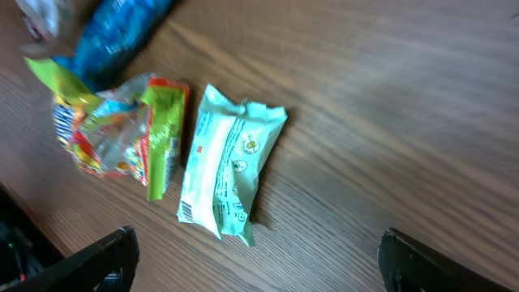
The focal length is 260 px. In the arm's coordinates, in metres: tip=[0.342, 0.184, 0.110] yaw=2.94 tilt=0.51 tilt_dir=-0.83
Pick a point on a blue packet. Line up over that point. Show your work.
Blue packet: pixel (125, 19)
Going straight down, the gripper lands at: (321, 171)
Error right in the picture ≈ -0.169 m
Error up in the picture ≈ 0.124 m
Picture right, in the arm's axes = (cos(yaw), sin(yaw)) = (cos(2.94), sin(2.94)) = (-0.980, 0.200)
Picture up, in the arm's axes = (-sin(yaw), cos(yaw)) = (-0.200, -0.980)
Move = error right × picture right + error up × picture up = -0.169 × (-0.980, 0.200) + 0.124 × (-0.200, -0.980) = (0.141, -0.155) m
Target = tip + move = (0.342, 0.184) + (0.141, -0.155) = (0.483, 0.029) m
Length of the move = √(0.141² + (-0.155)²) = 0.210 m
Lined up already (within 0.02 m)? 0.210 ≥ 0.02, so no
